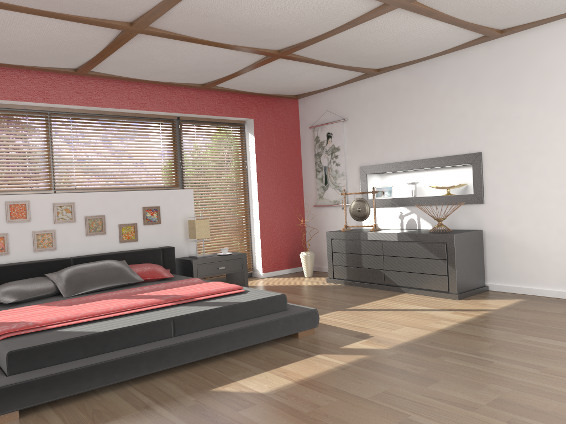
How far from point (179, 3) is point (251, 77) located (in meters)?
2.02

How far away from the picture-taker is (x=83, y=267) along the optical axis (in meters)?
4.29

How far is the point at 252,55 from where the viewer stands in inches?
181

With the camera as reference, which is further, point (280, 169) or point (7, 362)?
point (280, 169)

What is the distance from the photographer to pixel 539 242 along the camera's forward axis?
176 inches

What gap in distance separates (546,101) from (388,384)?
3.13m

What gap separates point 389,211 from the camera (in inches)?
227

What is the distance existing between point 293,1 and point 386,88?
266 cm

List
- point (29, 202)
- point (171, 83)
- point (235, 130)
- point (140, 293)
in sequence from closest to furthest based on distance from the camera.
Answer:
point (140, 293) → point (29, 202) → point (171, 83) → point (235, 130)

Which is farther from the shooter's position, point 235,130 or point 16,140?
point 235,130

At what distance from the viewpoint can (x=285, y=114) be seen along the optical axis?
6.77m

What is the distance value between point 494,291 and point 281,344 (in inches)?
97.7

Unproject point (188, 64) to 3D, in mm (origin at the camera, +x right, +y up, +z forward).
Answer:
(-878, 1378, 4569)

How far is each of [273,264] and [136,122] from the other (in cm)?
253

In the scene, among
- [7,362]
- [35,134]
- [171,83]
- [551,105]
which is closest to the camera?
[7,362]

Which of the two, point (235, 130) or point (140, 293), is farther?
point (235, 130)

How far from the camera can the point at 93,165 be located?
5.29 metres

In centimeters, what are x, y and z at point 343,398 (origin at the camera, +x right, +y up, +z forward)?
(30, -93, 244)

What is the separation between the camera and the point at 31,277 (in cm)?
448

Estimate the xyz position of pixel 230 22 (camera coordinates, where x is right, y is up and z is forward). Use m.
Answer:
(-0.39, 1.39, 3.59)

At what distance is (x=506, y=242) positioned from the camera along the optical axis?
470cm

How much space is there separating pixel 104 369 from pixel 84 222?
266 centimetres

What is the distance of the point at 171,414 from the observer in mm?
2365
